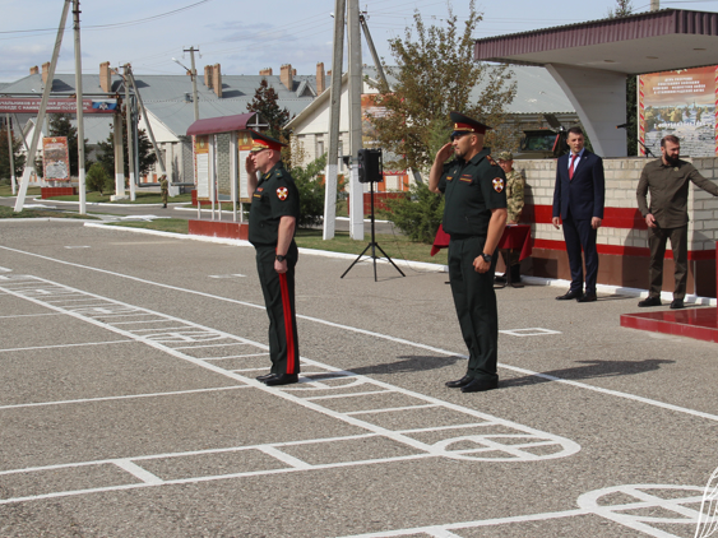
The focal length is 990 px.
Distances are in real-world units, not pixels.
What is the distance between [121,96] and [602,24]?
4333 centimetres

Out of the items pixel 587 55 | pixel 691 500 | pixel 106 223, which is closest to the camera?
pixel 691 500

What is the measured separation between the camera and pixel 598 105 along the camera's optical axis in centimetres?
2054

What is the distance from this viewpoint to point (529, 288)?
46.8ft

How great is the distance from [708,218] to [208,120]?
17725 mm

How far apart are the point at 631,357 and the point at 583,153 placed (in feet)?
15.0

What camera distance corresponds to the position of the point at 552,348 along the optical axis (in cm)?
937

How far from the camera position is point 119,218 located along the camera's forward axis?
38.1 metres

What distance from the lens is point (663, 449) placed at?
5.79m

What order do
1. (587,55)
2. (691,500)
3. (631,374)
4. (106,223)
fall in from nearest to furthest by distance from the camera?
(691,500) → (631,374) → (587,55) → (106,223)

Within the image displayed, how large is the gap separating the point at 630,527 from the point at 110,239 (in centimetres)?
2431

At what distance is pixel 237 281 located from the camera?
52.6 feet

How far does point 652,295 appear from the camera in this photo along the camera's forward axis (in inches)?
478

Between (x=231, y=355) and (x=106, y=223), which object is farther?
(x=106, y=223)

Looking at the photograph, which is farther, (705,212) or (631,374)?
(705,212)

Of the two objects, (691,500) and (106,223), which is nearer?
(691,500)

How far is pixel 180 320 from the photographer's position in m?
11.6

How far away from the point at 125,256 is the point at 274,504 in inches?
672

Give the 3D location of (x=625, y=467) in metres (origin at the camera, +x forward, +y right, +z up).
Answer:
(5.45, 1.47, -1.09)

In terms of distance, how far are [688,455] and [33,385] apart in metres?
5.11

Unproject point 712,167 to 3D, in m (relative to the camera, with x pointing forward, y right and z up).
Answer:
(12.37, 4.45, 1.28)

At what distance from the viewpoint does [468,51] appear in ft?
106

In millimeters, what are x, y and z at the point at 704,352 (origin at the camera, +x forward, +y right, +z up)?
(9007, 3159, -764)
